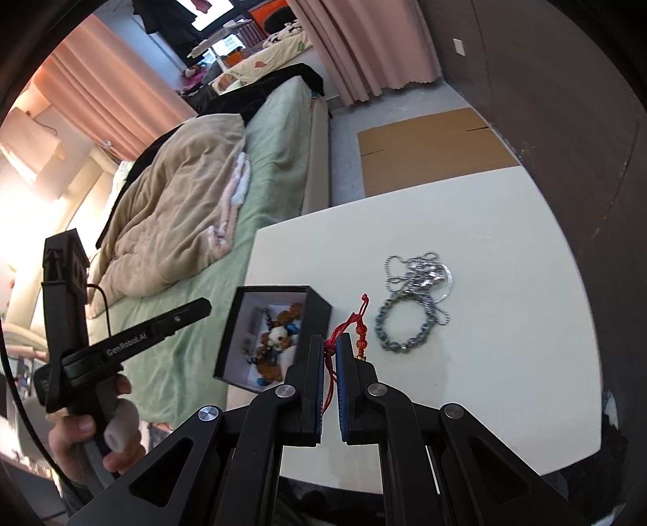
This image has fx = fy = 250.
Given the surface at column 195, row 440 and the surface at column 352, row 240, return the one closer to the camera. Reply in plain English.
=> The closer one is the surface at column 195, row 440.
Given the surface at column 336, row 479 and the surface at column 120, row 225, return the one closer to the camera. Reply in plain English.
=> The closer one is the surface at column 336, row 479.
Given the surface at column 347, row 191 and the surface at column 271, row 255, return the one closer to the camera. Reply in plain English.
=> The closer one is the surface at column 271, row 255.
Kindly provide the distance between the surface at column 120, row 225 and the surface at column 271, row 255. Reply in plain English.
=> Roughly 0.785 m.
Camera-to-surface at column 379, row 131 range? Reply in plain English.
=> About 1.156 m.
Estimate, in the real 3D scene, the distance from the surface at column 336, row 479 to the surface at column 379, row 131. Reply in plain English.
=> Roughly 1.409 m in a straight line.
